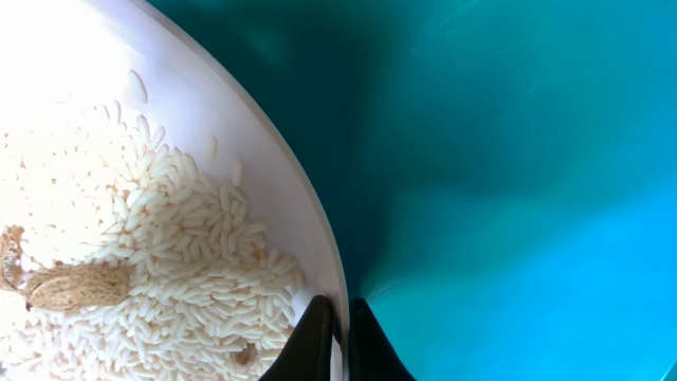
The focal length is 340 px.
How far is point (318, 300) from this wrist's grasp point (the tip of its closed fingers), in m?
0.010

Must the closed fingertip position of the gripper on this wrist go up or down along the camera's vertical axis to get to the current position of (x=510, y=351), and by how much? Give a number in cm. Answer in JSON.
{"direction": "down", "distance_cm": 1.8}

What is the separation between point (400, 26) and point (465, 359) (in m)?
0.102

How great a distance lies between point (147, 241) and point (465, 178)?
8.6cm

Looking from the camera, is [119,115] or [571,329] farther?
[571,329]

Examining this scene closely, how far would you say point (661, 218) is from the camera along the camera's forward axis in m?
0.091

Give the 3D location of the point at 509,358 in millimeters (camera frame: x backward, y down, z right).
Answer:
(-111, 54, 55)

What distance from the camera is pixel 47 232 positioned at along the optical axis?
92mm

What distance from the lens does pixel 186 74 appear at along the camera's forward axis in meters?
0.080

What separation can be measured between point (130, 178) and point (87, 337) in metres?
0.054

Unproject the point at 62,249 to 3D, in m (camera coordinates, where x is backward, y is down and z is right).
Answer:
(-0.093, 0.016, -0.076)

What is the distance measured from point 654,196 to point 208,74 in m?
0.116

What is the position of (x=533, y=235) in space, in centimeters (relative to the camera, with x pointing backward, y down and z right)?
(-9.4, 1.2, 5.3)

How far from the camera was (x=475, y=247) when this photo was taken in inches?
3.76

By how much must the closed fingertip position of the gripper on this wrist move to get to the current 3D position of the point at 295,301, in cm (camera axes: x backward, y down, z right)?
(-0.1, -0.3, -1.1)

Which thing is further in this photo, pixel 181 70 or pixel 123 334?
pixel 123 334

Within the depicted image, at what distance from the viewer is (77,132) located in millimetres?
85

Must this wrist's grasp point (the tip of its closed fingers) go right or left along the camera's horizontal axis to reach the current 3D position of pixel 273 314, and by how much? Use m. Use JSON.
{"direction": "left", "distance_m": 0.018}

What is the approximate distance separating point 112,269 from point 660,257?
0.152m

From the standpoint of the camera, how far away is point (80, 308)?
9.9 centimetres

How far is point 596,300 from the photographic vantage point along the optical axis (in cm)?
10.1

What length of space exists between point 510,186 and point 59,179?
116 mm

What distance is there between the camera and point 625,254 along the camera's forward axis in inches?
3.74

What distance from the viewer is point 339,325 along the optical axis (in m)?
0.091
